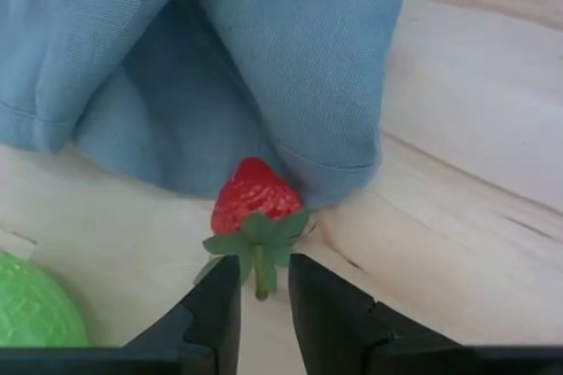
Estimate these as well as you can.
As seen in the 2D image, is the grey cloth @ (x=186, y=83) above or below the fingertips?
Above
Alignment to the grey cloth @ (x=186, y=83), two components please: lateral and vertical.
Left by 28 millimetres; up by 49 millimetres
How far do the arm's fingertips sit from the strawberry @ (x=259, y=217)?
18 millimetres
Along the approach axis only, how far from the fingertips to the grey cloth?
60 millimetres
